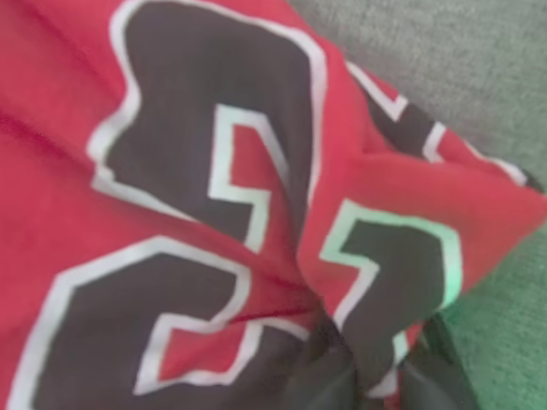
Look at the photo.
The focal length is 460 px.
(1) If I'm looking through this camera, how far away is the point at column 521, row 304, in cm? No need to be exact.
Solution: 8 centimetres.
(2) camera to the point at column 513, row 114 distance pls
(in cm) No need to be exact.
Solution: 8 centimetres.
(3) Range to the point at column 175, row 243, in cm? No need to be exact.
Solution: 9 centimetres.
(4) What is the depth value of the point at column 507, row 384, in cm? No need to be exact.
Solution: 8 centimetres.
(5) How much is the distance from the point at column 546, row 169 to the point at column 507, row 384, in cm? No need to be exact.
Solution: 4 centimetres.
(6) Give the depth of the point at column 510, row 305 relative to the camera. (in cm) No need to be exact.
Solution: 8 centimetres.
